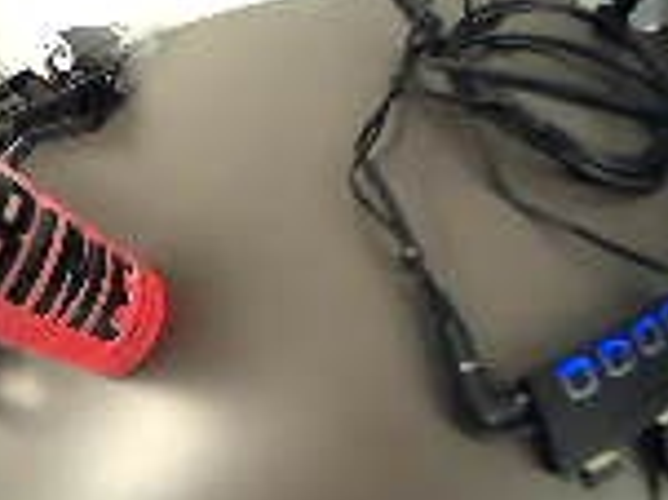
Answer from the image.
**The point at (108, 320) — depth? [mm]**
122mm or so.

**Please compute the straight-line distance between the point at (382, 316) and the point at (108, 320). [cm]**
Around 12.0cm, point to point.

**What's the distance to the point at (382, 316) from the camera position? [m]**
Looks like 0.140m.

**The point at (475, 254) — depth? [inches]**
It's roughly 5.7in from the lens.

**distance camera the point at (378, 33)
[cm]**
About 26.4cm from the camera.

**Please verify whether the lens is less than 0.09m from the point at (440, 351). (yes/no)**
No

